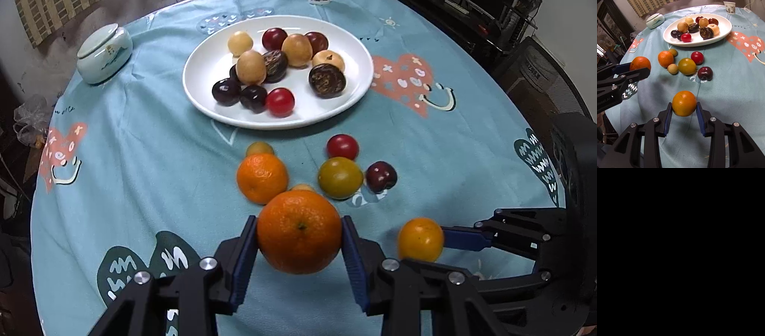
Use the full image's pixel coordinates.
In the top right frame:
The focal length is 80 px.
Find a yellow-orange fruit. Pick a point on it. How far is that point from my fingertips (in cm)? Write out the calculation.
Where the fingertips would meet: at (685, 106), depth: about 12.9 cm
Yellow-orange fruit: at (684, 103), depth: about 9.9 cm
Forward = object depth - fingertip depth = 9.9 - 12.9 = -3.0 cm
Right of the fingertips: about -0.2 cm
Down from the fingertips: about -1.2 cm
Straight-line distance = sqrt(forward^2 + right^2 + down^2) = sqrt((-3.0)^2 + (-0.2)^2 + (-1.2)^2) = 3.2 cm
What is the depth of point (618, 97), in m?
0.06
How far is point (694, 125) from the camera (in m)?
0.14
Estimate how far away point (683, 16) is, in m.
0.35
